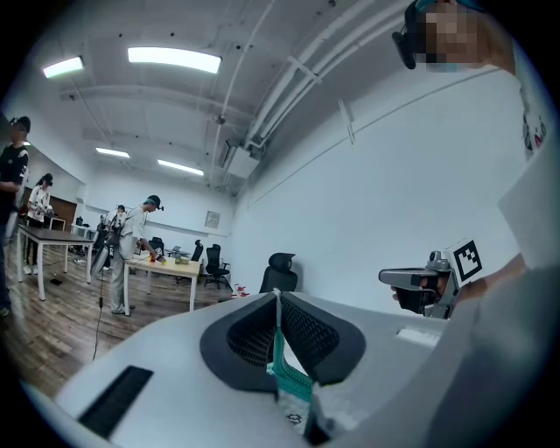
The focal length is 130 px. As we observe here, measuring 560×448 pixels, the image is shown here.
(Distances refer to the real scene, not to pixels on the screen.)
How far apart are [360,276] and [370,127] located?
110.3 cm

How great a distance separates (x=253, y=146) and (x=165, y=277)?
4047 millimetres

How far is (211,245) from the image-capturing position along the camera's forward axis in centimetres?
438.6

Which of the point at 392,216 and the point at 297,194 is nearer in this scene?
the point at 392,216

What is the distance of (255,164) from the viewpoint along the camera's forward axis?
2627mm

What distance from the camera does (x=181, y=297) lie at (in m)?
2.153

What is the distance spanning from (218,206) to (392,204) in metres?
4.904

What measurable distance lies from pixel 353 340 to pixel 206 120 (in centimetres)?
345.8

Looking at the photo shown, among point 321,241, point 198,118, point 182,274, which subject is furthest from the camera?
point 198,118

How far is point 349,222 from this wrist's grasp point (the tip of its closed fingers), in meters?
0.898

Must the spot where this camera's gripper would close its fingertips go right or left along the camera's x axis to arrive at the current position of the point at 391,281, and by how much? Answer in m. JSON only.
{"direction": "right", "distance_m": 0.184}

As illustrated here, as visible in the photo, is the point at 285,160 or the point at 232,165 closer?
the point at 285,160

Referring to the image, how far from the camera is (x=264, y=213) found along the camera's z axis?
87.34 inches

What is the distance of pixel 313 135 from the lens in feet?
4.649

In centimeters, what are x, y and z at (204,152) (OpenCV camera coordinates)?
(-204.3, -201.2, 311.2)

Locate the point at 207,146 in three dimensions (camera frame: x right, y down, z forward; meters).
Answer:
(-1.833, -2.054, 2.910)

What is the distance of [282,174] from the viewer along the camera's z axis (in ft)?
6.409

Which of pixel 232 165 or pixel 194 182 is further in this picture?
pixel 194 182

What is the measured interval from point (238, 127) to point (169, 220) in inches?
144.59

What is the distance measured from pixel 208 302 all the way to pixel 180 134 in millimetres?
3901

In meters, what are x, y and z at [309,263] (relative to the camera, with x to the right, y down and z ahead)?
(0.266, 0.333, 1.116)

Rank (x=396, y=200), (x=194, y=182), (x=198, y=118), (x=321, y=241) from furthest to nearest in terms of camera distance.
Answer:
(x=194, y=182), (x=198, y=118), (x=321, y=241), (x=396, y=200)

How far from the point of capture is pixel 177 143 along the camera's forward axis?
2.675 meters

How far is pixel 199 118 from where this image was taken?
2076mm

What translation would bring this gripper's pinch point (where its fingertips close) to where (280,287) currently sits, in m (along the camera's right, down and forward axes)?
(0.007, 0.470, 0.954)

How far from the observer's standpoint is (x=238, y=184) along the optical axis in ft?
13.853

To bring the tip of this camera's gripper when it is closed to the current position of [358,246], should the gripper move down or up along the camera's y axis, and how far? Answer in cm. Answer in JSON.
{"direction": "down", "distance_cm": 7.9}
